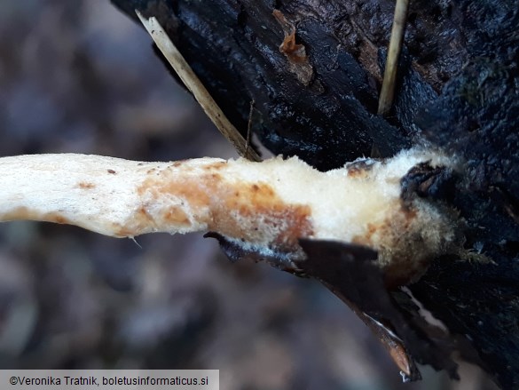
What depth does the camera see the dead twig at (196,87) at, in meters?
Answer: 0.095
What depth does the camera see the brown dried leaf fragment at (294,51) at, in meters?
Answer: 0.082
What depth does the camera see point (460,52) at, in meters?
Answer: 0.073
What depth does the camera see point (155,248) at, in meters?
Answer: 0.113
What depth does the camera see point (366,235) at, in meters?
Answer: 0.073
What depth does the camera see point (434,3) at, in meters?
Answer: 0.074
